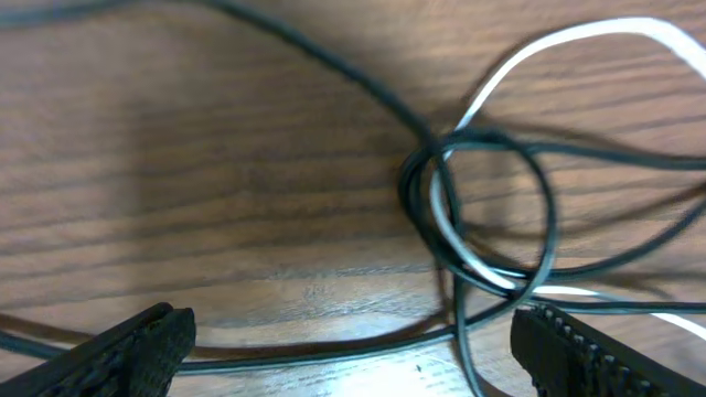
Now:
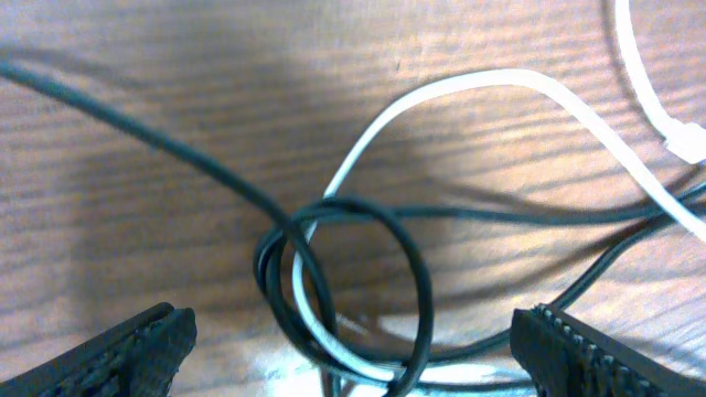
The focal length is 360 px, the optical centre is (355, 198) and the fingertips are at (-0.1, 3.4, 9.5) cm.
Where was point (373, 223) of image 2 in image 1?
[506, 152]
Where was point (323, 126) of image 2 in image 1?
[458, 57]
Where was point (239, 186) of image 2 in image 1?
[393, 107]
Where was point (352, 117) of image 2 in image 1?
[485, 52]
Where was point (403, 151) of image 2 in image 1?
[529, 86]
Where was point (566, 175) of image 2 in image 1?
[675, 115]
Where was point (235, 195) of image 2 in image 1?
[387, 114]
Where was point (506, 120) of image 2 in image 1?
[619, 61]
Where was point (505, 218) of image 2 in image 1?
[617, 159]
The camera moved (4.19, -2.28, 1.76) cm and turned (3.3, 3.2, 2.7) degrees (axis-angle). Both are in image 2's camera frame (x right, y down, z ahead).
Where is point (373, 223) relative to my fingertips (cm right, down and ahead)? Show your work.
Match in image 1: (506, 152)
Lens distortion: small
Corrected for the turn = (506, 152) rotated by (-3.3, -3.2, -2.7) degrees = (480, 167)
Parallax in x = 480 - 373 = 107 px
Pixels from centre = 480 - 355 = 125 px
Depth = (focal length × move right - pixels from centre × move ahead) / parallax = (360 × 4.19 - 125 × 1.76) / 107 = (1508.4 - 220) / 107 = 1288.4 / 107 = 12.0 cm
Right of the camera = (x - centre x) × depth / focal length = (373 - 355) × 12.0 / 360 = 0.6 cm
Down from the camera = (y - centre y) × depth / focal length = (223 - 198) × 12.0 / 360 = 0.8 cm
From the fingertips = (right, down, depth) - fingertips = (0.6, 0.8, 12.0) - (-0.1, 3.4, 9.5) = (0.7, -2.6, 2.5) cm
Would closing now pinch that exact spot? no
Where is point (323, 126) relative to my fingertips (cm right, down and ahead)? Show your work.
Match in image 1: (458, 57)
Lens distortion: small
Corrected for the turn = (458, 57) rotated by (-3.3, -3.2, -2.7) degrees = (429, 78)
Parallax in x = 429 - 323 = 106 px
Pixels from centre = 429 - 355 = 74 px
Depth = (focal length × move right - pixels from centre × move ahead) / parallax = (360 × 4.19 - 74 × 1.76) / 106 = (1508.4 - 130.24) / 106 = 1378.16 / 106 = 13.0 cm
Right of the camera = (x - centre x) × depth / focal length = (323 - 355) × 13.0 / 360 = -1.2 cm
Down from the camera = (y - centre y) × depth / focal length = (126 - 198) × 13.0 / 360 = -2.6 cm
From the fingertips = (right, down, depth) - fingertips = (-1.2, -2.6, 13.0) - (-0.1, 3.4, 9.5) = (-1.1, -6.0, 3.5) cm
Would closing now pinch that exact spot? no
